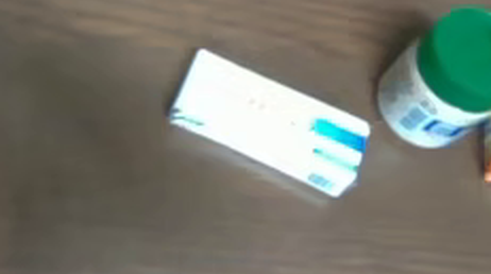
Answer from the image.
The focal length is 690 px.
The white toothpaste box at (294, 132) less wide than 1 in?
No
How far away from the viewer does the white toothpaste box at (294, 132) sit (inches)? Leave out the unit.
17.6
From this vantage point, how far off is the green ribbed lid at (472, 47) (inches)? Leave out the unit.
16.7
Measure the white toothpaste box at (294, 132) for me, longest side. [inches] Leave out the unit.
4.8
